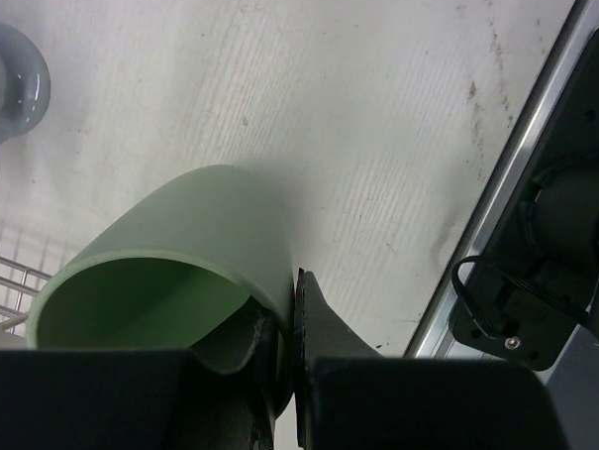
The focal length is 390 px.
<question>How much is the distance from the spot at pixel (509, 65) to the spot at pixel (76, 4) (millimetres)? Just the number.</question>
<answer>244</answer>
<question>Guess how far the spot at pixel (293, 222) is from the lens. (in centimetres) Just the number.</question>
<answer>23.8</answer>
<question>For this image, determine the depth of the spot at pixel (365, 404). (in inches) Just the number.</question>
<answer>1.5</answer>
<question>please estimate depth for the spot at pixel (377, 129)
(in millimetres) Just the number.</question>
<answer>224</answer>
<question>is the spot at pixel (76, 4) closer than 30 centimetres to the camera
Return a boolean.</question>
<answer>True</answer>
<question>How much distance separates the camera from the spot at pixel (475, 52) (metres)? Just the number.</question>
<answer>0.212</answer>
